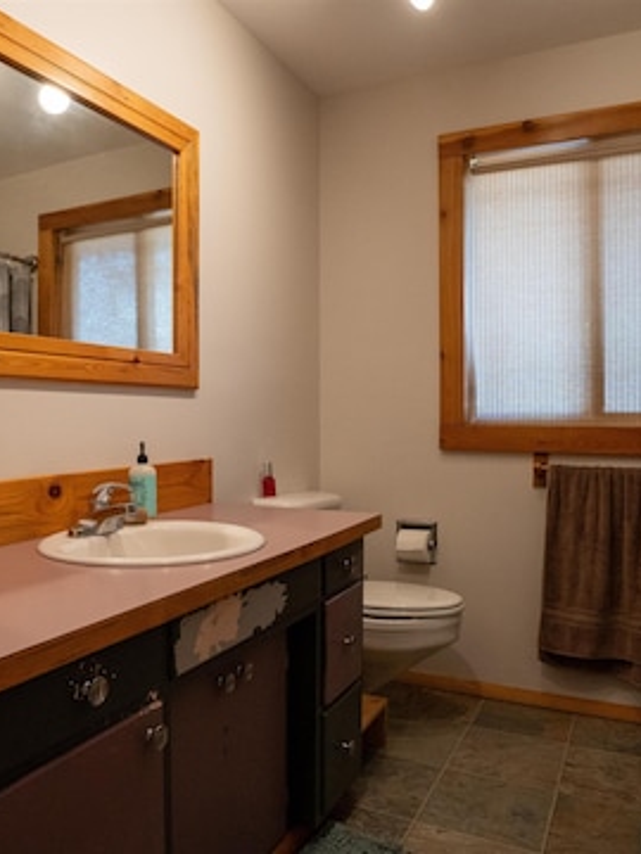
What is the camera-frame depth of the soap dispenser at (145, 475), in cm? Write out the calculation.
Opposite edges: (144, 441), (144, 516)
Physical size across the line of sight ≈ 19.1 cm
Apparent size = 516 - 441 = 75 px
Focal length ≈ 670 px
Depth = focal length · physical size / apparent size = 670 · 19.1 / 75 = 170.6 cm
